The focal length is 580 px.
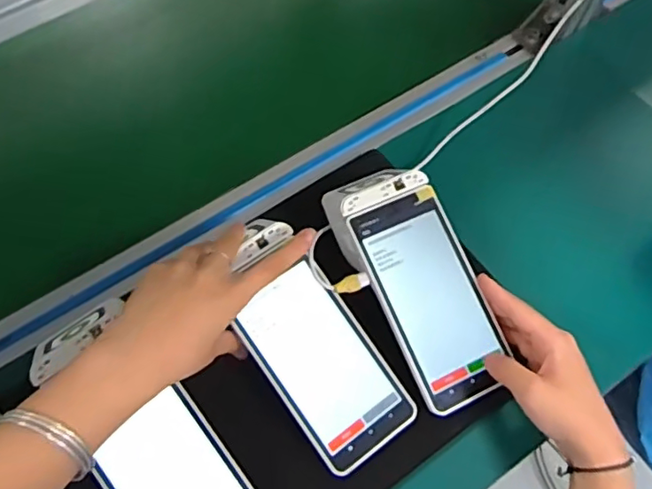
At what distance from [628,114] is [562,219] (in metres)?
0.136

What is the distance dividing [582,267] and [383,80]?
379 mm

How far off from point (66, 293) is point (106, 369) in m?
0.185

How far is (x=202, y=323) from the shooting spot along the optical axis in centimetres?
38.8

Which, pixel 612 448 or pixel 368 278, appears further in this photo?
pixel 368 278

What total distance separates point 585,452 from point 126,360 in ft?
1.011

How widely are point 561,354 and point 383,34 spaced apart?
55.3cm

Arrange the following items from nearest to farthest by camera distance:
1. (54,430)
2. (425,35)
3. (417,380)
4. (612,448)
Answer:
(54,430) → (612,448) → (417,380) → (425,35)

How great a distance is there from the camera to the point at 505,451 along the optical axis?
459 millimetres

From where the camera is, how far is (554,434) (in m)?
0.406

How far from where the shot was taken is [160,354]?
1.195 feet

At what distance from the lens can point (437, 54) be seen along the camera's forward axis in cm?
82.5

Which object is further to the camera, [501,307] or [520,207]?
[520,207]

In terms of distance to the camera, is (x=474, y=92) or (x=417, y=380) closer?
(x=417, y=380)

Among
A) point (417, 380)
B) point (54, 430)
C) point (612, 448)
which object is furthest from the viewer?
point (417, 380)

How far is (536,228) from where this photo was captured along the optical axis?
0.643 meters

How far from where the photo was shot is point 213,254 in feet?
1.390

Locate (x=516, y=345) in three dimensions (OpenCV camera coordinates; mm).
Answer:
(155, 82, 479)

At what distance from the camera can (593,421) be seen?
40.5cm

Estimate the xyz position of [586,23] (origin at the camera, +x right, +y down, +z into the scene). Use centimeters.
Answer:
(28.7, -24.4, 65.2)

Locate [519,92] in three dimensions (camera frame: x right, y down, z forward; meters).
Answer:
(0.223, -0.175, 0.677)

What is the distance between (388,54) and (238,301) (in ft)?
1.760

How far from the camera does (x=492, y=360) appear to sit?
45.7 cm
